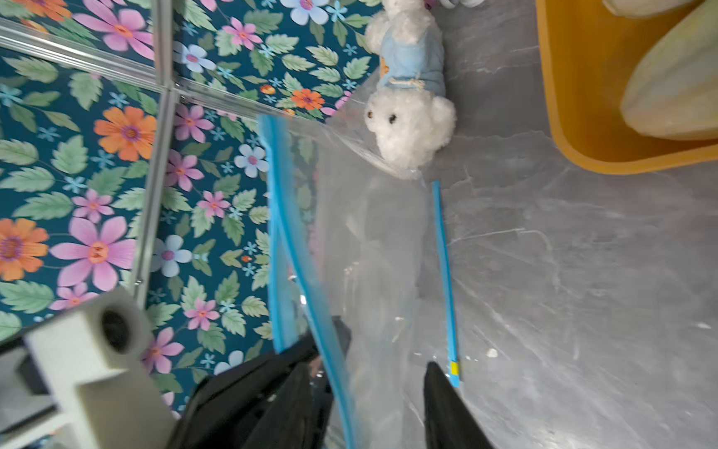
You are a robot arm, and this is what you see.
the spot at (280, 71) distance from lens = 65.5 cm.
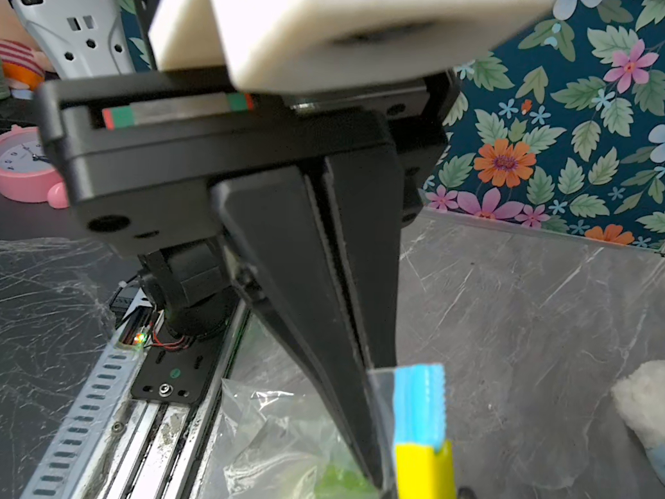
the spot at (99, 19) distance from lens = 39.2 cm.
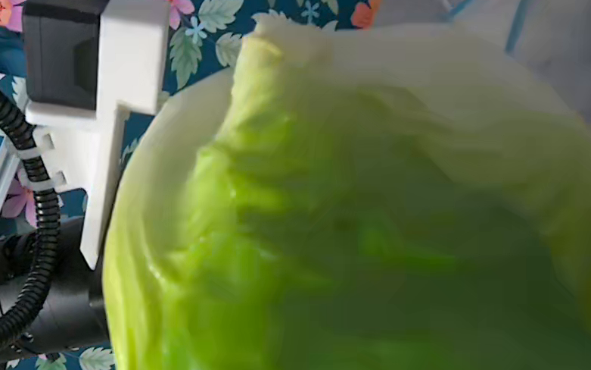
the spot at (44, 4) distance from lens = 15.6 cm.
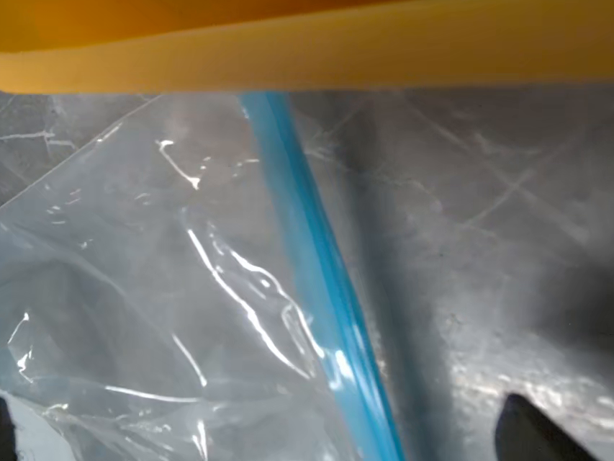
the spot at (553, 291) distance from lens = 12.2 cm.
